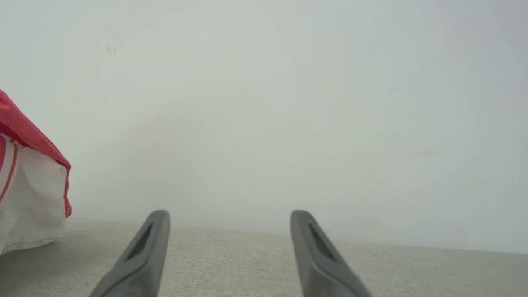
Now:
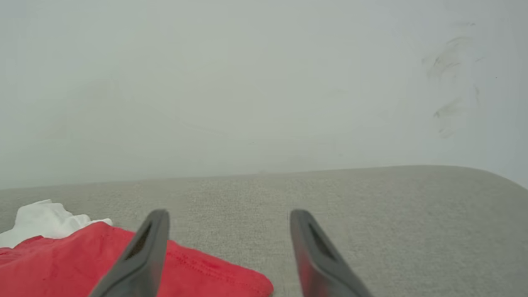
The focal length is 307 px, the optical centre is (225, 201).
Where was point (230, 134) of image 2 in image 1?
[302, 187]
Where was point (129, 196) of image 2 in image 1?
[196, 251]
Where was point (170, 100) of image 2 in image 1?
[243, 145]
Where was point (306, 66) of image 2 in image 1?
[398, 124]
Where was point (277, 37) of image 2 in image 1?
[369, 92]
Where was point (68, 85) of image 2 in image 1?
[145, 120]
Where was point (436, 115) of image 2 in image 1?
out of view
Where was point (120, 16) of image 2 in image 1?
[206, 59]
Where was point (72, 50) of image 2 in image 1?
[154, 88]
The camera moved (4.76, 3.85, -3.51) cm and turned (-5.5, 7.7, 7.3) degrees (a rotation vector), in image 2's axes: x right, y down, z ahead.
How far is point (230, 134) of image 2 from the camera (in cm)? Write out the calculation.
Same point in image 1: (302, 187)
Lens distortion: small
Corrected for the turn = (302, 187) rotated by (5.5, -7.7, -7.3) degrees = (256, 151)
Disparity in x = 256 - 230 = 26 px
Pixels from centre = 256 - 225 = 31 px
Depth = (focal length * move right - pixels from centre * move ahead) / disparity = (307 * 4.76 - 31 * (-3.51)) / 26 = (1461.32 - (-108.81)) / 26 = 1570.13 / 26 = 60.4 cm
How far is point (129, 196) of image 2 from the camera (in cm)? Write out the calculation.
Same point in image 1: (196, 251)
Lens distortion: small
Corrected for the turn = (196, 251) rotated by (5.5, -7.7, -7.3) degrees = (159, 228)
Disparity in y = 228 - 196 = 32 px
Pixels from centre = 228 - 201 = 27 px
Depth = (focal length * move down - pixels from centre * move ahead) / disparity = (307 * 3.85 - 27 * (-3.51)) / 32 = (1181.95 - (-94.77)) / 32 = 1276.72 / 32 = 39.9 cm
